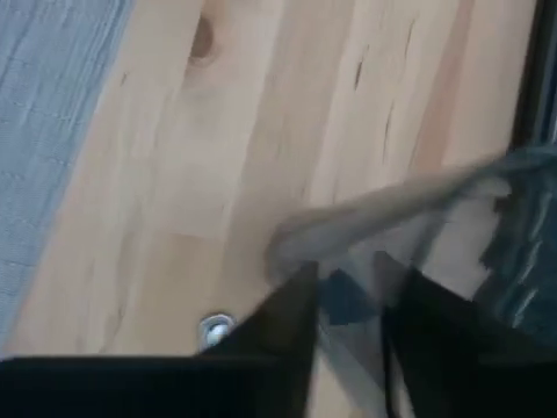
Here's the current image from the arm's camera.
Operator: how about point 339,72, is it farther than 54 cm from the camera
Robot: Nope.
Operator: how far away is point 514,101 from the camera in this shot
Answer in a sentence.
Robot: Point 514,101 is at a depth of 26.5 cm.
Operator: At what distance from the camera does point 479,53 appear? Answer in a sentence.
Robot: Seen from the camera, point 479,53 lies at a depth of 25.9 cm.
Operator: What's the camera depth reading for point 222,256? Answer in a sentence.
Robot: Looking through the camera, point 222,256 is about 22.1 cm away.
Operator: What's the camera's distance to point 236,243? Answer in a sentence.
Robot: Seen from the camera, point 236,243 lies at a depth of 22.2 cm.
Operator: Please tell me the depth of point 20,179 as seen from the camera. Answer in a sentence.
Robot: Looking through the camera, point 20,179 is about 20.1 cm away.
